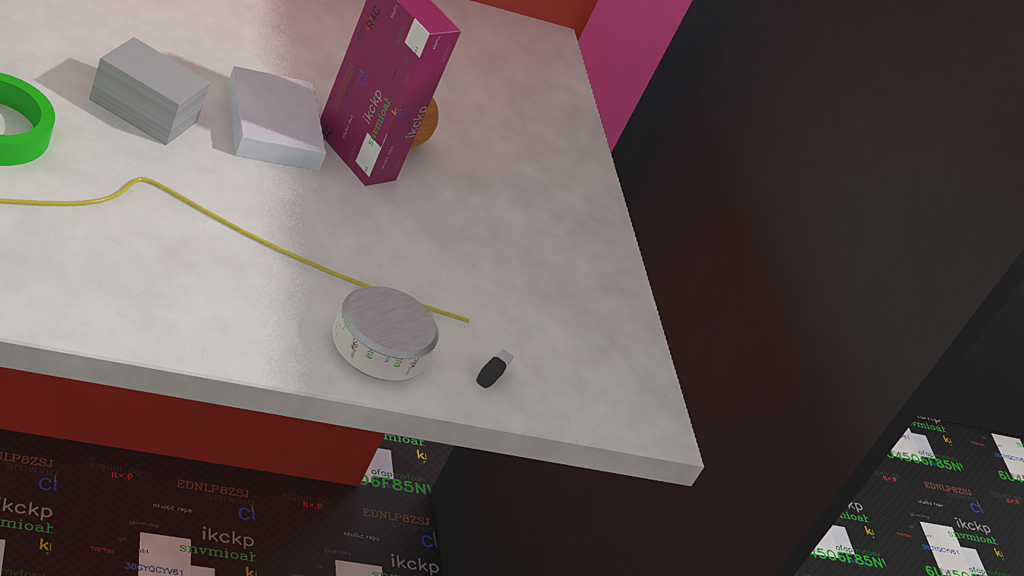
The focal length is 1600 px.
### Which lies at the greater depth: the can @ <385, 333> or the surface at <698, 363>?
surface at <698, 363>

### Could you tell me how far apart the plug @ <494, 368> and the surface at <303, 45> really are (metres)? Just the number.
0.48

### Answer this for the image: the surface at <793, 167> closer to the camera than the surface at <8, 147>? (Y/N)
N

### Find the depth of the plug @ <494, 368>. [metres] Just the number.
1.36

